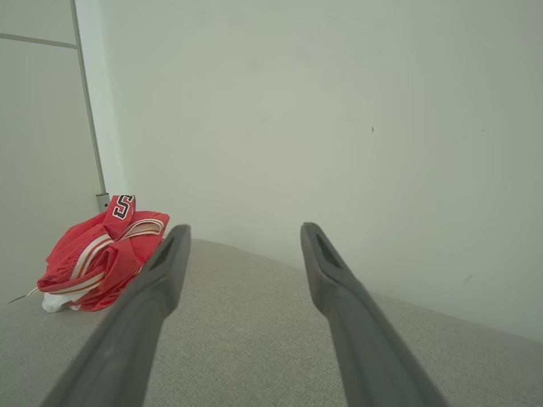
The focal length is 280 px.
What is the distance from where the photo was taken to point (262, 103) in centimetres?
66.1

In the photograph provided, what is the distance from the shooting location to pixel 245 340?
11.87 inches

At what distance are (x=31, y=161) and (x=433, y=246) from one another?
116.0 centimetres

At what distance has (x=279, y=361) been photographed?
0.888ft

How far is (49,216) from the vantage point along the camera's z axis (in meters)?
0.93

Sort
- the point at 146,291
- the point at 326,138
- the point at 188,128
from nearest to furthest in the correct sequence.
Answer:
the point at 146,291
the point at 326,138
the point at 188,128

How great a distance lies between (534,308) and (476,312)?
7.9 cm

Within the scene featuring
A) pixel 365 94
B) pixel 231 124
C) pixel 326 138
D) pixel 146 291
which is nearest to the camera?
pixel 146 291

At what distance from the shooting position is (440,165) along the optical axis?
0.47 meters

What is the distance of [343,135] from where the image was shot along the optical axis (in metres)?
0.56

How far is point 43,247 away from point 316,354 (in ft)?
3.50

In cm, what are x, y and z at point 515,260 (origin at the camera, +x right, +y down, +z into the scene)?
(37.7, 8.9, 43.2)

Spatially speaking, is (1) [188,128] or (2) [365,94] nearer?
(2) [365,94]

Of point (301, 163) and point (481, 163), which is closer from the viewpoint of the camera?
point (481, 163)

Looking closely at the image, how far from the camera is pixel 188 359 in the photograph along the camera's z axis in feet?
0.91

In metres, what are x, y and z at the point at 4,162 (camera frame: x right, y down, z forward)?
(-0.831, -0.131, 0.810)

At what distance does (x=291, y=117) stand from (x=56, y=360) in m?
0.58

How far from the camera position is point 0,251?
0.81 meters

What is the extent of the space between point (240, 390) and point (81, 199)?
1049 mm

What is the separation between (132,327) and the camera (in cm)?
6.6

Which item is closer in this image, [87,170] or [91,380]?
[91,380]

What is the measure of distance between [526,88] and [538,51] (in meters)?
0.05

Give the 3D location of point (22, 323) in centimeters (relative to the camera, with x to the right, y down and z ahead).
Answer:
(-35.9, 17.2, 35.9)
